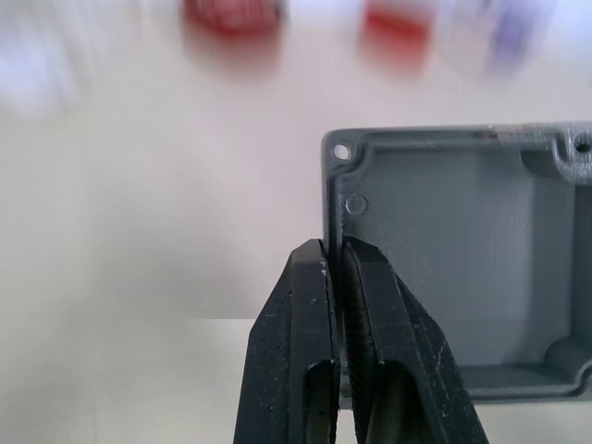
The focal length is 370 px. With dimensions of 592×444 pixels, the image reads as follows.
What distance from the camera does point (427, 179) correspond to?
0.101 metres

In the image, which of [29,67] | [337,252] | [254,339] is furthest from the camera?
[29,67]

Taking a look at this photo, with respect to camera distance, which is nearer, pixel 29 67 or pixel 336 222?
pixel 336 222

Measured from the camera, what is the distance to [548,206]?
0.104 m

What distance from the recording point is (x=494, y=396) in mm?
96

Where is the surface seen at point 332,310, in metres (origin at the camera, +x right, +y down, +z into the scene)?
(0.006, 0.016, 0.066)

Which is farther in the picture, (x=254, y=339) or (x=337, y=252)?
(x=337, y=252)

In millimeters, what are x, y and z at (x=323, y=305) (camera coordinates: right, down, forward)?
(5, 16, 67)

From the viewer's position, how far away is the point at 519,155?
0.331 ft

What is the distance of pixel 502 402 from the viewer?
9.7cm

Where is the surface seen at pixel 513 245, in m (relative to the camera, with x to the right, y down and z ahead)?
(0.062, 0.007, 0.104)

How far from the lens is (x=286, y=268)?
79mm

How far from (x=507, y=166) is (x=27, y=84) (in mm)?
342

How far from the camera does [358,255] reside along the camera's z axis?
0.078 metres

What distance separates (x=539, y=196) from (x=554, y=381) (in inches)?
2.01

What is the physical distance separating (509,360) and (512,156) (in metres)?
0.058

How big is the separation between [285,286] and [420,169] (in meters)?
0.053

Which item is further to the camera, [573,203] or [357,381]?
[573,203]

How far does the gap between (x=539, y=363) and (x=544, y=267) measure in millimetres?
28

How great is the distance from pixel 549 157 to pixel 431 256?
0.129 feet

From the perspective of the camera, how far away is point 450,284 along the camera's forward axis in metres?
0.103

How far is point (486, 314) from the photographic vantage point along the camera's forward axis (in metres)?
0.104

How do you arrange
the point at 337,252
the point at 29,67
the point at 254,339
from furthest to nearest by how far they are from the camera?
the point at 29,67, the point at 337,252, the point at 254,339
